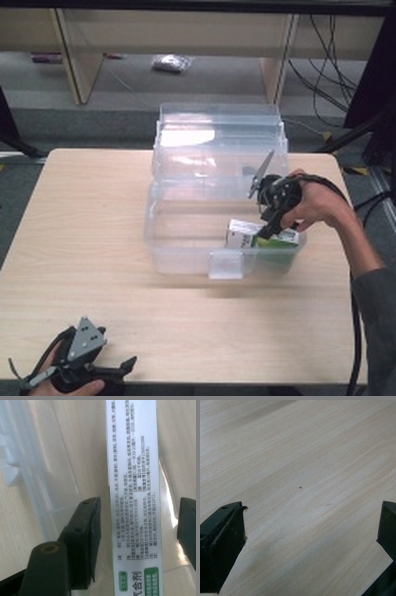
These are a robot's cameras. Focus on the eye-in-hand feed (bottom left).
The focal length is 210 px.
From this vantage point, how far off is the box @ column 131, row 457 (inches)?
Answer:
4.3 in
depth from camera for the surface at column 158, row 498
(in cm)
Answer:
11.0 cm
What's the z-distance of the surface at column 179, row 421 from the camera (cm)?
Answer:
19.8 cm
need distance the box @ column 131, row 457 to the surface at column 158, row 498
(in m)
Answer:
0.026 m
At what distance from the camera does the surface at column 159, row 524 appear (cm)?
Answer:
11.0 cm
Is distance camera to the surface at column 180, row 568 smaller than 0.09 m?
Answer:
no
